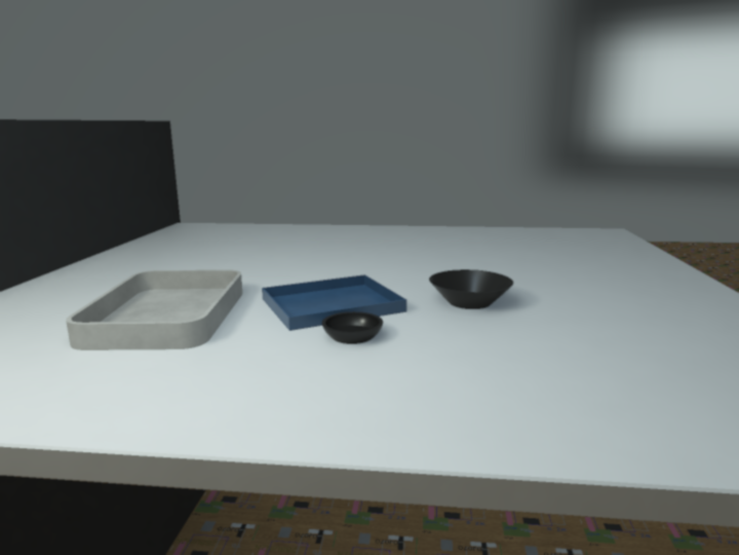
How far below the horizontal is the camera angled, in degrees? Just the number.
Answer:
16
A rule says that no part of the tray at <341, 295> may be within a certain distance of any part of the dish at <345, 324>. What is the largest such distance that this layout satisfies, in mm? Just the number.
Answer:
12
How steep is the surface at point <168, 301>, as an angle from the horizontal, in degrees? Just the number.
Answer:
0
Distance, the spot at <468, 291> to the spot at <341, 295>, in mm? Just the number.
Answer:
184
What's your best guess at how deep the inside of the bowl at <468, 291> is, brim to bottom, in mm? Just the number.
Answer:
28
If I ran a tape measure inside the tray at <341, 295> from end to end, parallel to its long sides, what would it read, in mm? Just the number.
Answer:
157
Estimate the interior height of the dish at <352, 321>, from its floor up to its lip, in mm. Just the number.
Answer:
14
